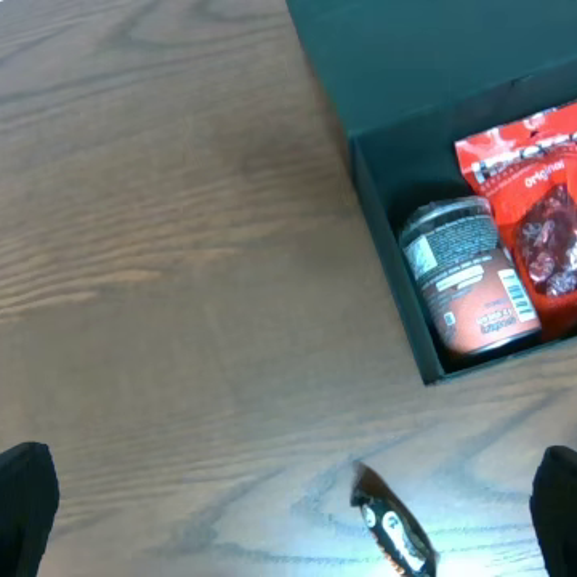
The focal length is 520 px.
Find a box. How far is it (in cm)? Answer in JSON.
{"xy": [436, 69], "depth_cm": 38.3}
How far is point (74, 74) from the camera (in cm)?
51.6
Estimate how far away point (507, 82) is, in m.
0.36
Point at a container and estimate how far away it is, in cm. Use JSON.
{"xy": [457, 257], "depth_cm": 35.3}
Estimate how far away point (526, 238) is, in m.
0.39
